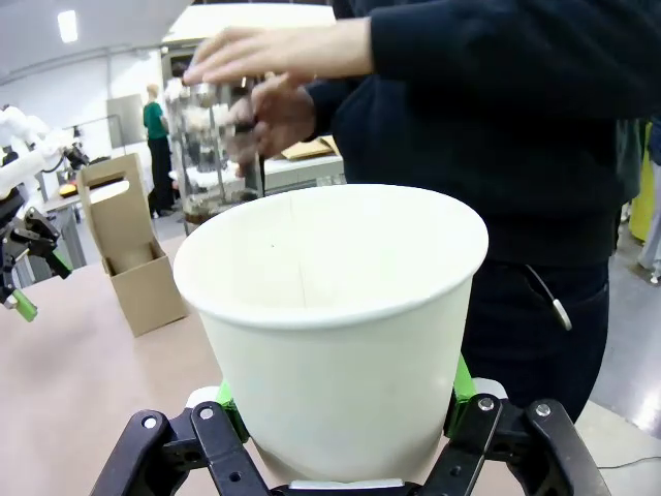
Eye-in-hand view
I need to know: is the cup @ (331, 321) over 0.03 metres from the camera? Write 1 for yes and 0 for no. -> 1
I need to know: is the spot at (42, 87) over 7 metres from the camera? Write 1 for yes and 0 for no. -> 0
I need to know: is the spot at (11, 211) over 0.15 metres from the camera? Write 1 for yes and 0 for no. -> 1
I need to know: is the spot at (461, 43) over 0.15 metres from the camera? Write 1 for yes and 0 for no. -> 1
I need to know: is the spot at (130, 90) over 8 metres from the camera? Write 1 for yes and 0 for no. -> 0
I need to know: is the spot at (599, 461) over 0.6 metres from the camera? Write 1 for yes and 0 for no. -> 1
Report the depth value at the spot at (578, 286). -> That's 0.281 metres.
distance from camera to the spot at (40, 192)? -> The depth is 2.255 metres.
